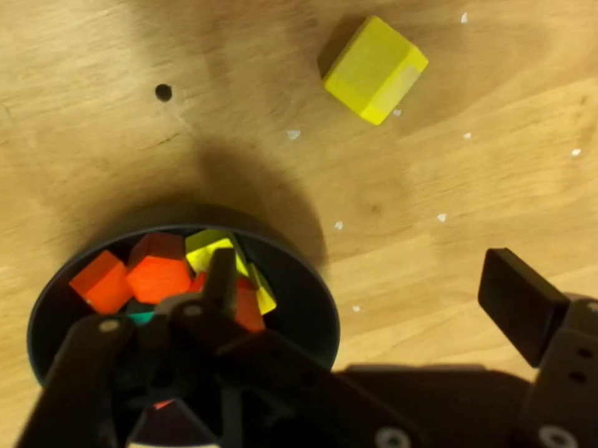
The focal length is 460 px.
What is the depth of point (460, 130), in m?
0.285
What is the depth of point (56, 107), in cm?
24.5
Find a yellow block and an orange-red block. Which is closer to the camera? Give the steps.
Yellow block: at (267, 303), depth ~ 30.4 cm
Orange-red block: at (159, 279), depth ~ 27.6 cm
Depths: 27.6 < 30.4
Closer to the camera: orange-red block
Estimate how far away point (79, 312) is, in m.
0.284
